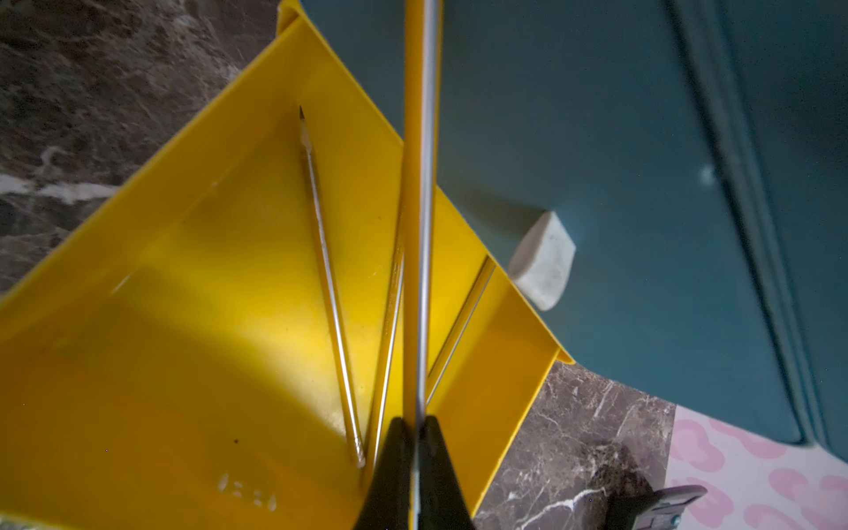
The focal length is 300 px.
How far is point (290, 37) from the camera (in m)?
0.096
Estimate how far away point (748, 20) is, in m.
0.037
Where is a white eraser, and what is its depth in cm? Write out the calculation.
Position in the image: (543, 258)
Edges: (526, 296), (563, 227)
Size in pixels = √((563 - 526)² + (296 - 227)²) = 78 px
Physical size ≈ 2.1 cm
Distance from the camera = focal length × physical size / size in pixels = 300 × 2.1 / 78 = 8.1 cm
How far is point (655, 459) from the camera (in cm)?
36.7
